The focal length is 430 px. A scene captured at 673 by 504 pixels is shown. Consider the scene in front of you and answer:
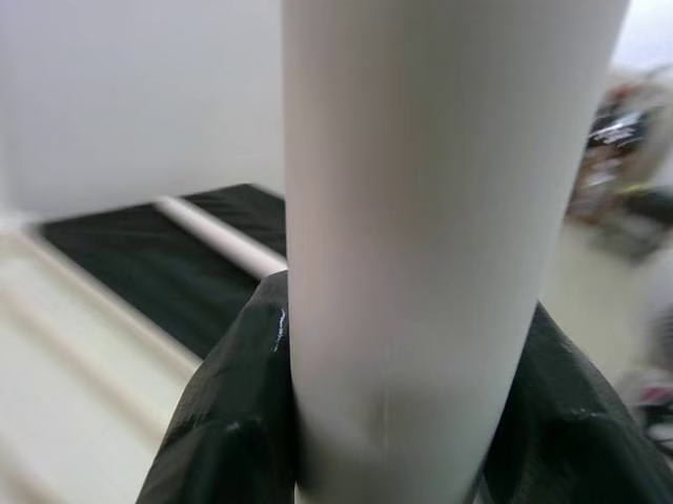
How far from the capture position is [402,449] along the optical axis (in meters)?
0.057

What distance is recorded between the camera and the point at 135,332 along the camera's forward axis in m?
0.402

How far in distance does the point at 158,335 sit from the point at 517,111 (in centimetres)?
41.9

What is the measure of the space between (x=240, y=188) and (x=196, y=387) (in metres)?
0.790

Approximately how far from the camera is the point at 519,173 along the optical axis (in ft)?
0.172

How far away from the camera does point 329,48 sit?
50mm

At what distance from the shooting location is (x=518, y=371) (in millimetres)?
60

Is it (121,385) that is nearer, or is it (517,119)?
(517,119)

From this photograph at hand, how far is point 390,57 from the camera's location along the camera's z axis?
0.047 meters

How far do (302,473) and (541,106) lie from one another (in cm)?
6.0

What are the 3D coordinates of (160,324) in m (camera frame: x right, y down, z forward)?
(-0.179, 0.075, 0.433)

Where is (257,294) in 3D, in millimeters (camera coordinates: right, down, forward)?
(-14, 8, 75)

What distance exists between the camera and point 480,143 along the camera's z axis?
0.050 meters

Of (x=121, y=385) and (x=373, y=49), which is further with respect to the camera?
(x=121, y=385)

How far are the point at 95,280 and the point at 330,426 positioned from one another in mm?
479

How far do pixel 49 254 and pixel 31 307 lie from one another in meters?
0.111

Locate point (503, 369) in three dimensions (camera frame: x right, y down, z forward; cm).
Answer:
(2.2, 1.6, 5.6)

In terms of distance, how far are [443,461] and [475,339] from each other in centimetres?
1.9

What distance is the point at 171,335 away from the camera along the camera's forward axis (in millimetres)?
423

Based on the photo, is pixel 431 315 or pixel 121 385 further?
pixel 121 385

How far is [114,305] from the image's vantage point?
1.412 ft
